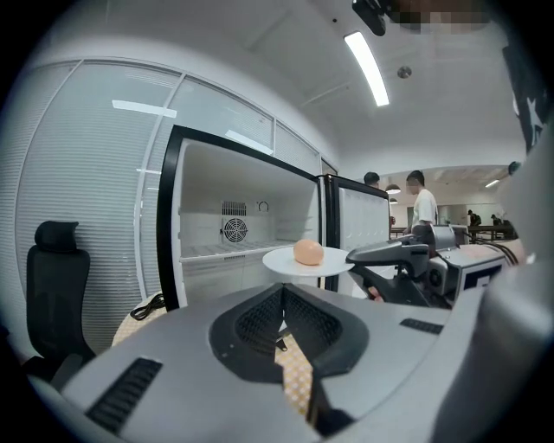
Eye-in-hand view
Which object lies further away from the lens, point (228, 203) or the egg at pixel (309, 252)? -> Point (228, 203).
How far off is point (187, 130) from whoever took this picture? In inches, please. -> About 6.5 inches.
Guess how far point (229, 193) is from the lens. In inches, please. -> About 16.6 inches.
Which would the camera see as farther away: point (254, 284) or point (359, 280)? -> Point (254, 284).
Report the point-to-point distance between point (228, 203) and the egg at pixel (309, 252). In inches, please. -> About 13.1 inches.
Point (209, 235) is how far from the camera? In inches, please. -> About 14.9 inches.
